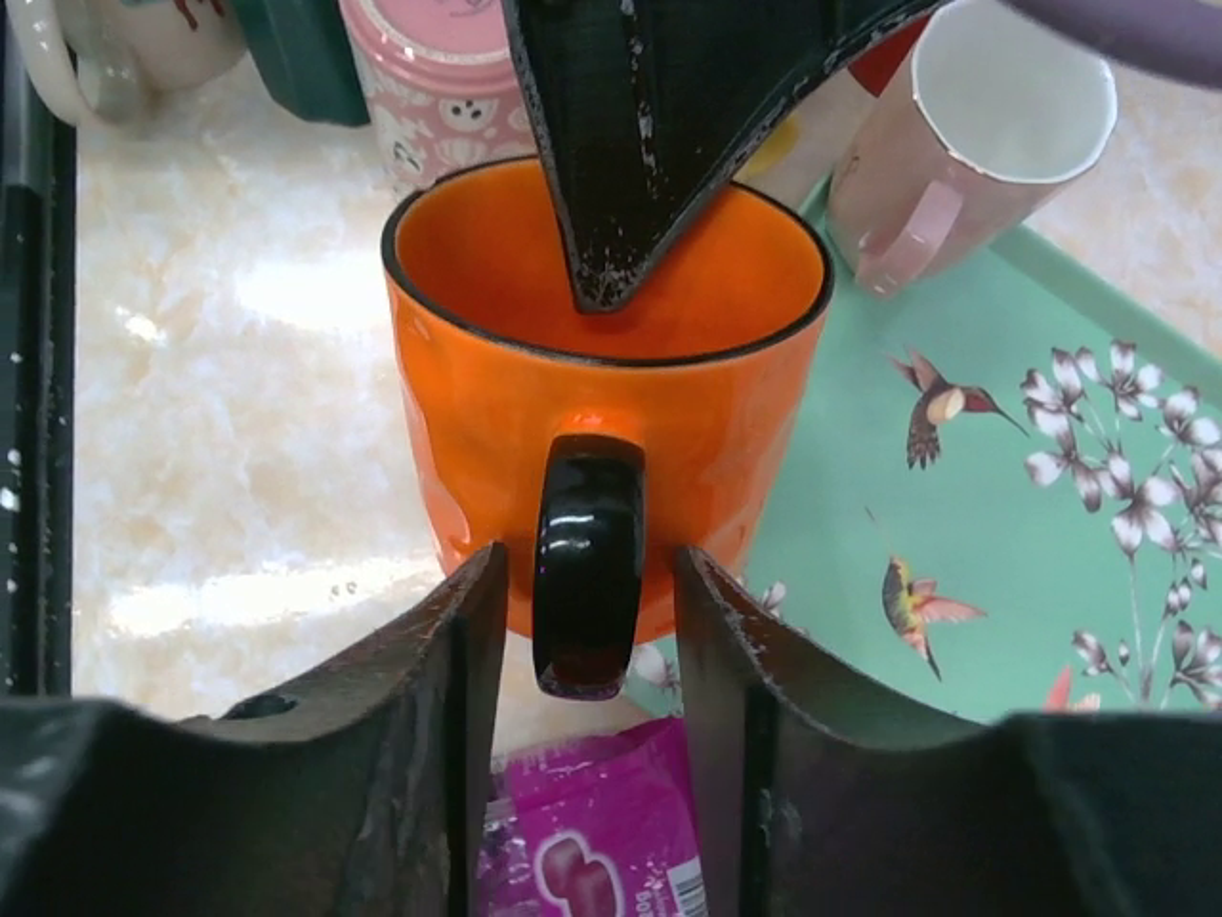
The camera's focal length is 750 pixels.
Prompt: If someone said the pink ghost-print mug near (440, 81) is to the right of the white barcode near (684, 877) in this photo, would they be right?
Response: no

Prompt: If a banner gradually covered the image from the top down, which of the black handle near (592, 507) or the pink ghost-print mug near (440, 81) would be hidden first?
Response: the pink ghost-print mug

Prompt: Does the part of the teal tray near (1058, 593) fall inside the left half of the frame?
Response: no

